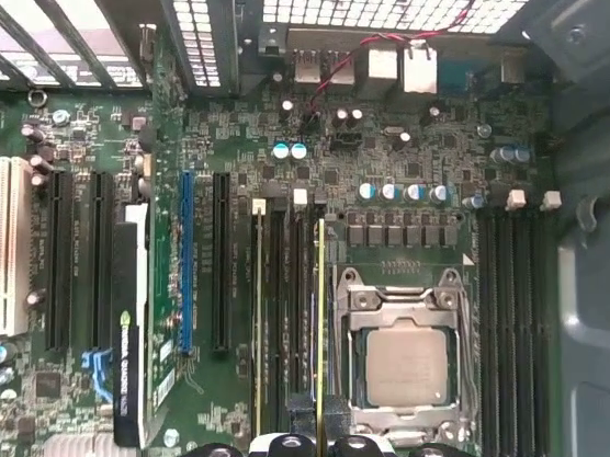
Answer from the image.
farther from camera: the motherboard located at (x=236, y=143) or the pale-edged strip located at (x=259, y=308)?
motherboard

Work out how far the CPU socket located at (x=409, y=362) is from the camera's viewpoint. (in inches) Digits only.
8.9

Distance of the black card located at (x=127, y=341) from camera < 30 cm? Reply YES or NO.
YES

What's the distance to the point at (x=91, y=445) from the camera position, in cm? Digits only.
20.0

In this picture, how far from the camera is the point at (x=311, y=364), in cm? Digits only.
22.2

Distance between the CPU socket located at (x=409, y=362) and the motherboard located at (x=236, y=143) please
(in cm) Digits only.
14.7

